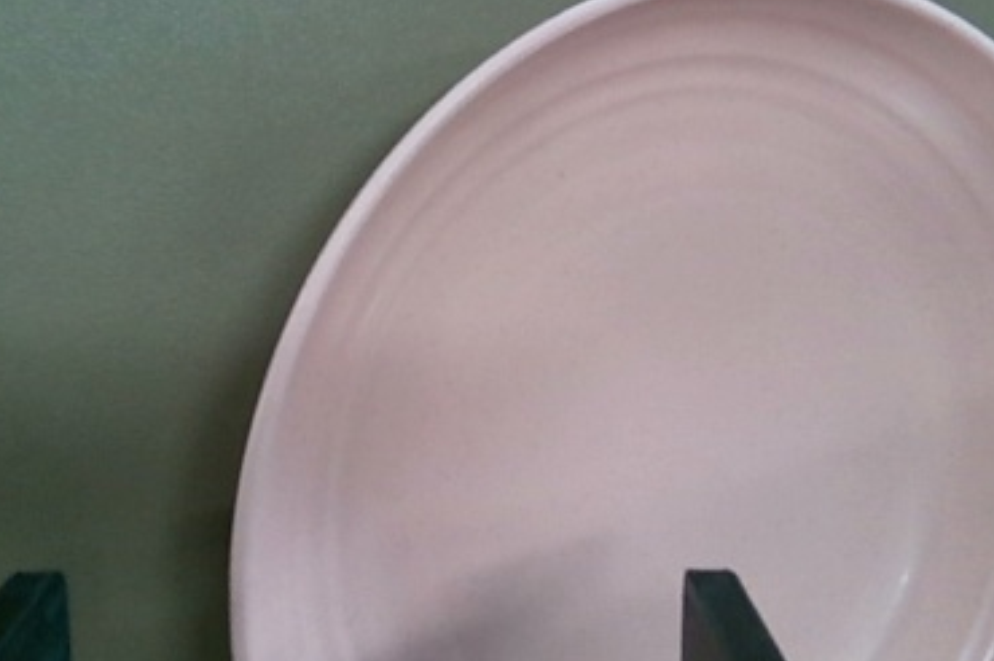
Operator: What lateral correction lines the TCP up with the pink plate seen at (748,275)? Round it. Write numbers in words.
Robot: three inches to the right
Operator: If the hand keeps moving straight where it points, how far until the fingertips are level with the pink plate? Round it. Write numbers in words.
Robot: two inches
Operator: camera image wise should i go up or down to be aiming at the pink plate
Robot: up
